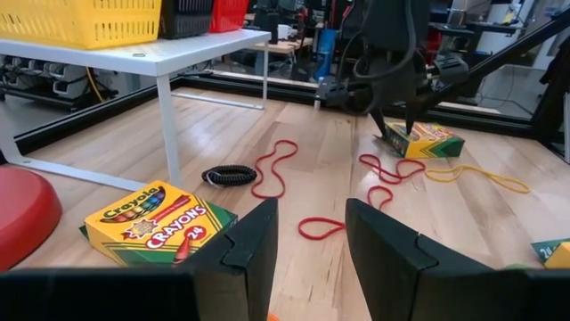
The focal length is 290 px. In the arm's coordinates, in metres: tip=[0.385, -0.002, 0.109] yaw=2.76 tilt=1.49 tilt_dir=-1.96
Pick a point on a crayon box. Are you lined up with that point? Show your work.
Crayon box: pixel (156, 222)
Spot straight below the gripper: below the image
Gap right in the image ≈ -0.108 m
Gap up in the image ≈ 0.094 m
Image right, in the arm's axes = (cos(yaw), sin(yaw)) = (cos(2.76), sin(2.76)) = (-0.928, 0.372)
Image up, in the arm's axes = (-sin(yaw), cos(yaw)) = (-0.372, -0.928)
Move = gap right * image right + gap up * image up = -0.108 * (-0.928, 0.372) + 0.094 * (-0.372, -0.928) = (0.065, -0.127) m
Goal = tip + move = (0.385, -0.002) + (0.065, -0.127) = (0.450, -0.129) m
Length of the move = sqrt(0.065^2 + (-0.127)^2) = 0.143 m
Lined up (within 0.02 m)? 0.143 >= 0.02, so no
